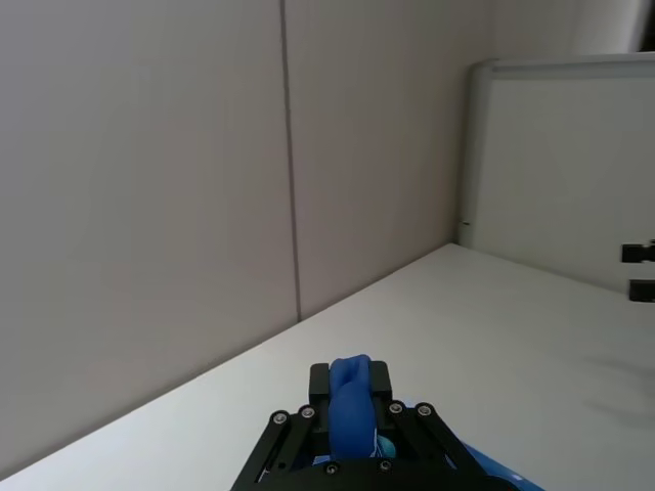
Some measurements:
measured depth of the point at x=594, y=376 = 48 cm
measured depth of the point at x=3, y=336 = 33 cm
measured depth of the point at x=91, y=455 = 38 cm
